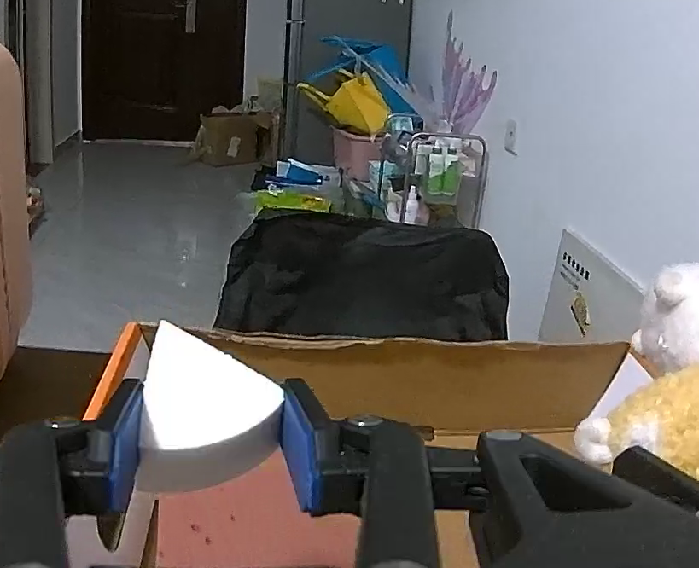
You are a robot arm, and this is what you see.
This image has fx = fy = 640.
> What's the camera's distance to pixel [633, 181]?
Roughly 1.16 m.
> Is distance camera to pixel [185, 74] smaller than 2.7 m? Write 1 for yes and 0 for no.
0
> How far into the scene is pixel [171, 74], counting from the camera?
The depth is 4.25 m.
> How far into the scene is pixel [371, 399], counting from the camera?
That's 0.39 m.
